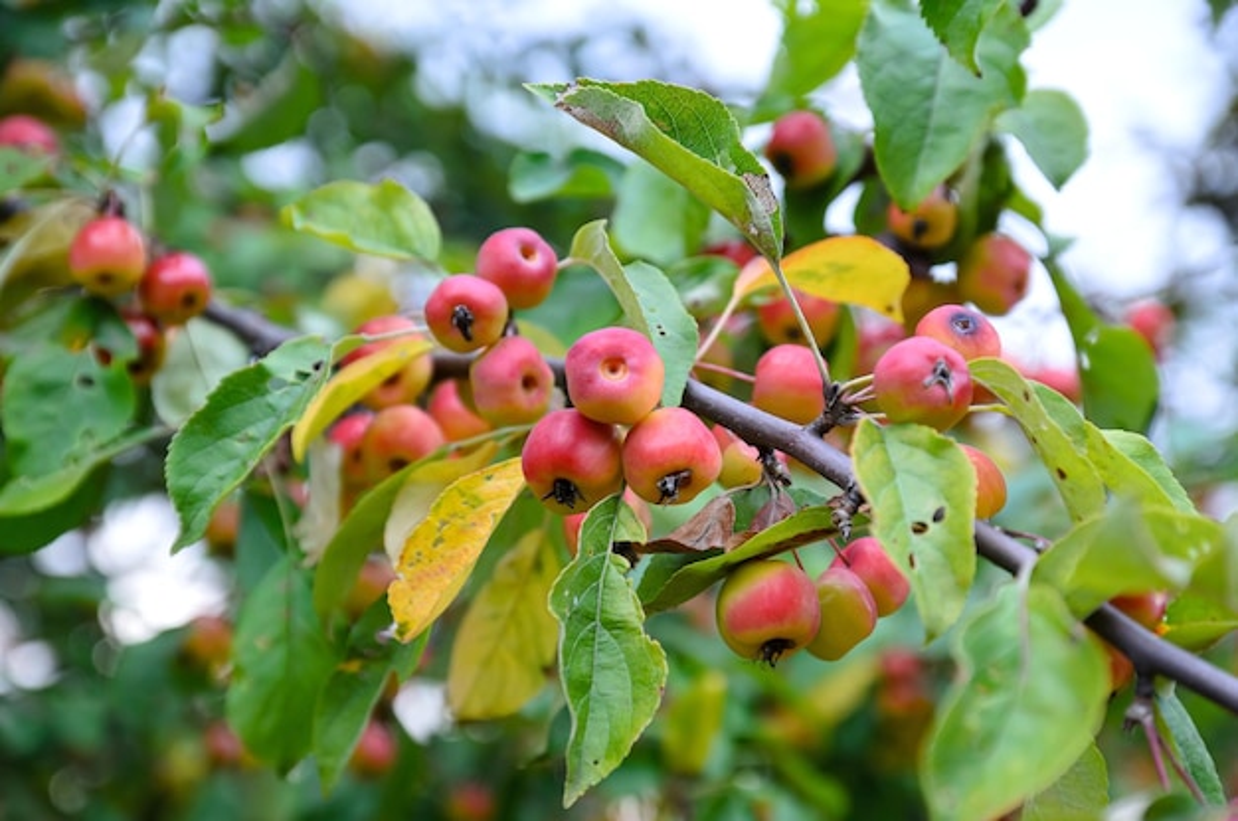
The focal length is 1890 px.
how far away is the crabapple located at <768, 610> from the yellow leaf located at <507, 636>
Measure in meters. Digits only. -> 0.145
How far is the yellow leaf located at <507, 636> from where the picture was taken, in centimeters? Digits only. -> 55.4
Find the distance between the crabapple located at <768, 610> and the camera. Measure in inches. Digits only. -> 16.8
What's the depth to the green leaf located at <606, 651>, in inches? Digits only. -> 16.6
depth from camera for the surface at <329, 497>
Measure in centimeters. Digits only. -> 56.2
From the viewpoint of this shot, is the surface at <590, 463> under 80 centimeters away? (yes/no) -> Yes
